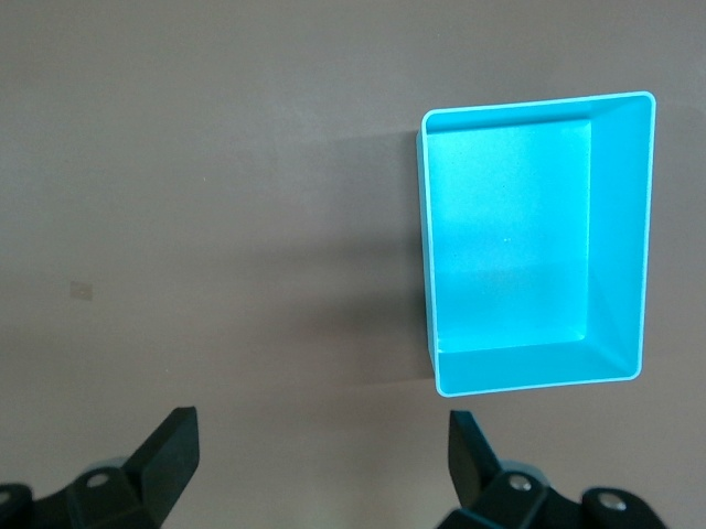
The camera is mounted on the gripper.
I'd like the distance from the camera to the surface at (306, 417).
0.608 m
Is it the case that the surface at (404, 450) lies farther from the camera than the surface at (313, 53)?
yes
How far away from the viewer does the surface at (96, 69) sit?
0.517 m
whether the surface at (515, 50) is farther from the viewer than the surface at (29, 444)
no
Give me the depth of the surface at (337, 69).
0.521 m
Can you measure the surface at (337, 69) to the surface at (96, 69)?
0.294 m
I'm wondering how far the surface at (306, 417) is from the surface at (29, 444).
0.402 m
